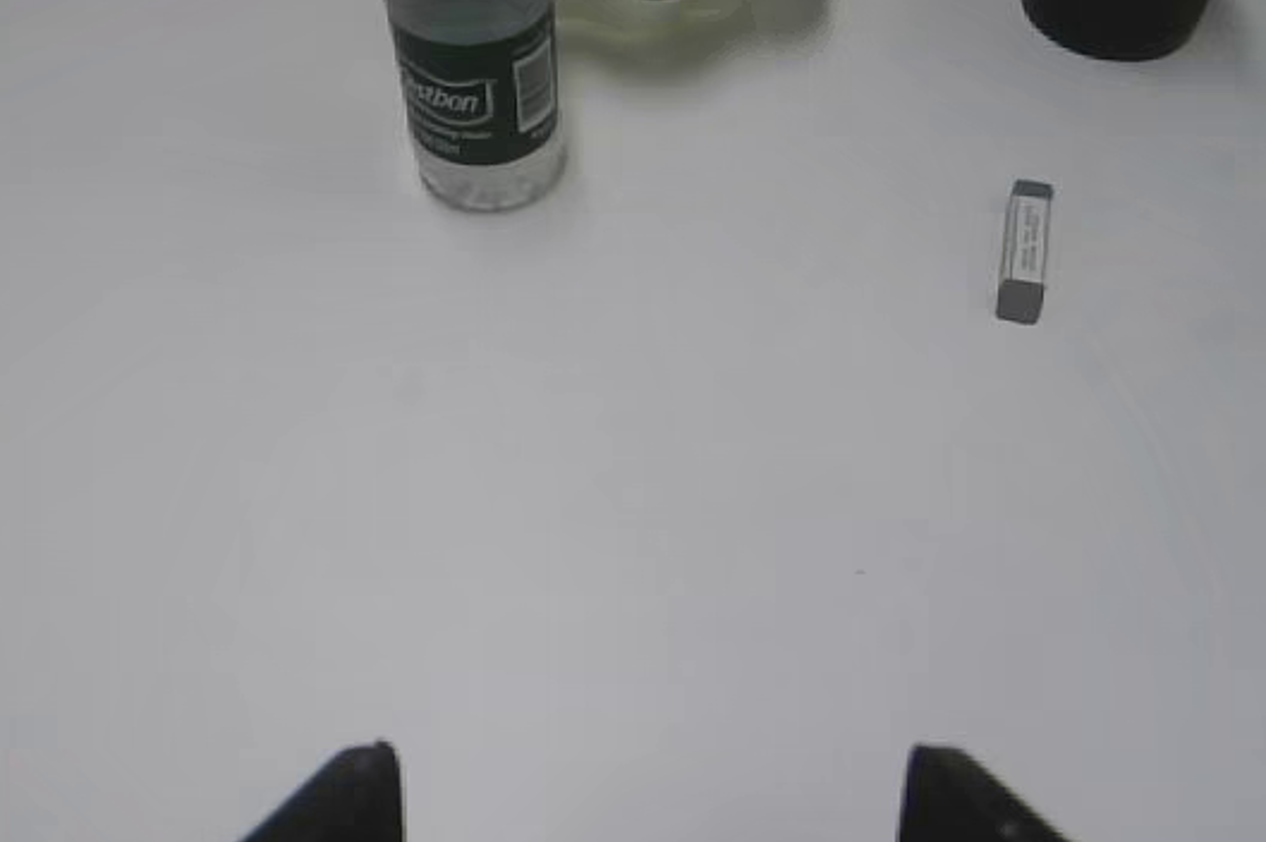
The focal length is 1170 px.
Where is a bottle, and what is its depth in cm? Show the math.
Position in the image: (470, 41)
Endpoints: (405, 99), (556, 88)
Size in pixels = √((556 − 405)² + (99 − 88)²) = 151 px
True size ≈ 5.4 cm
Distance from the camera = focal length × true size / size in pixels = 1170 × 5.4 / 151 = 41.8 cm
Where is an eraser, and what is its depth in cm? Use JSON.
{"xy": [1023, 269], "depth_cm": 43.6}
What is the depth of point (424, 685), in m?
0.358
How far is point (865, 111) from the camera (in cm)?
49.6
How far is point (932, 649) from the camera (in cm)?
36.6
